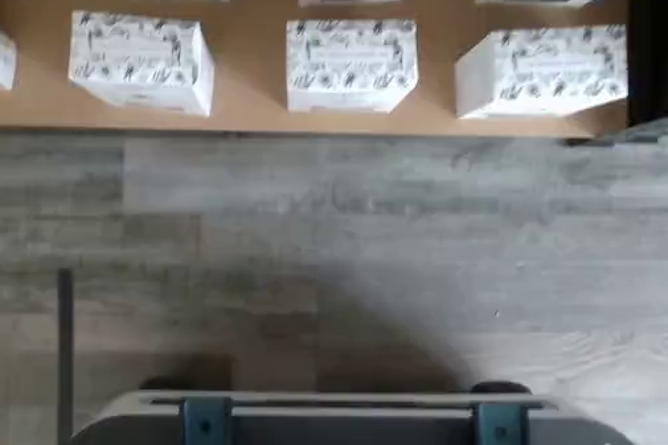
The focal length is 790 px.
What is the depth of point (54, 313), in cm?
101.2
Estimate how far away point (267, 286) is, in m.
1.001
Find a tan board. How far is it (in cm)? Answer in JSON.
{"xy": [246, 27], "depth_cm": 95.4}
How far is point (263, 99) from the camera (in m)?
0.948
